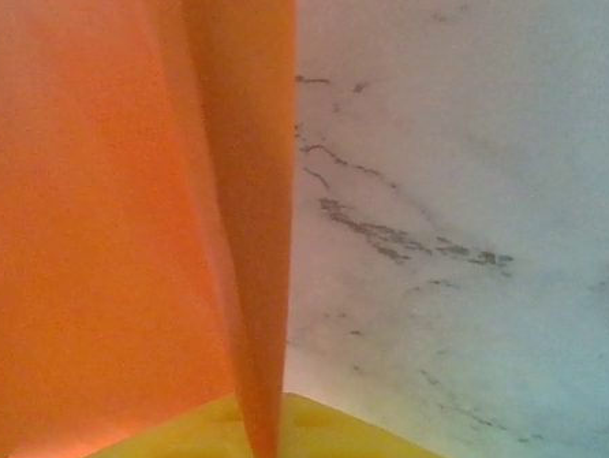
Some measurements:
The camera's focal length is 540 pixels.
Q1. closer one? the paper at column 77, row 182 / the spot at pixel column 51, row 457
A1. paper at column 77, row 182

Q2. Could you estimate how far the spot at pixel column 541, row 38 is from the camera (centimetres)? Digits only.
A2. 6.1

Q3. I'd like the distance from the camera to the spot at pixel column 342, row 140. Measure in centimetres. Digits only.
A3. 8.0

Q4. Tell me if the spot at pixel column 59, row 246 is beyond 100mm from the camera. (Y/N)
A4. Y

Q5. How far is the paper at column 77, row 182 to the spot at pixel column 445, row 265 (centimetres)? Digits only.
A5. 8.0

